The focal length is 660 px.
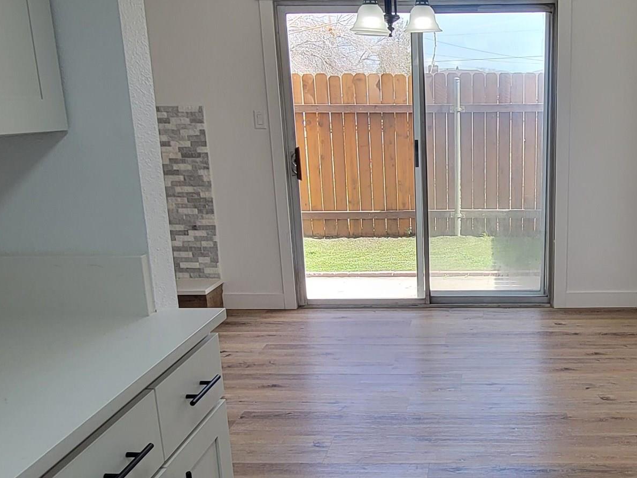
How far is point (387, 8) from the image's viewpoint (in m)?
2.79

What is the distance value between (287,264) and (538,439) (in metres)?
2.38

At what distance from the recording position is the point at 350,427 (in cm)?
294

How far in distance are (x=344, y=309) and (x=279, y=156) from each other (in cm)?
110

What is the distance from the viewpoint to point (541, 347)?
3.60 metres

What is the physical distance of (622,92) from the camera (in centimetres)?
382

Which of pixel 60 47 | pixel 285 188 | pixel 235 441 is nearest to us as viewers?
pixel 60 47

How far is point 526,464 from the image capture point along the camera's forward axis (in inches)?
96.5

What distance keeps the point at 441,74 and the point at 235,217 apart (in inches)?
64.8

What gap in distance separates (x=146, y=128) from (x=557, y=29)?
291 centimetres

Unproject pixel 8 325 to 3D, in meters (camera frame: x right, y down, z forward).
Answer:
(-0.72, 0.22, 1.85)

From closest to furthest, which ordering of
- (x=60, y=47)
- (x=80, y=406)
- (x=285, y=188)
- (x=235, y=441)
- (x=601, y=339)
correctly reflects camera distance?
(x=80, y=406)
(x=60, y=47)
(x=235, y=441)
(x=601, y=339)
(x=285, y=188)

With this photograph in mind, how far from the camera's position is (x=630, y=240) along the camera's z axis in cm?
401

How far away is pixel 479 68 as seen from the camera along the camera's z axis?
13.7 ft

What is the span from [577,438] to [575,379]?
0.61 meters

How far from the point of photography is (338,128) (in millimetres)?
4553

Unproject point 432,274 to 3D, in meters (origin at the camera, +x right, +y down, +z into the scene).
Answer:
(0.82, 0.25, 4.58)

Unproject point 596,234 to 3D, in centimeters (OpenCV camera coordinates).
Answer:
(183, -4, 406)

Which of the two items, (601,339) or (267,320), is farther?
(267,320)

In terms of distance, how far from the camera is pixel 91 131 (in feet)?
6.09

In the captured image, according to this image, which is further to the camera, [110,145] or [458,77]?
[458,77]

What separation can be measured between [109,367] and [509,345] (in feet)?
8.85

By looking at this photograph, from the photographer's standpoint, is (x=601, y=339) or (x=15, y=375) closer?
(x=15, y=375)
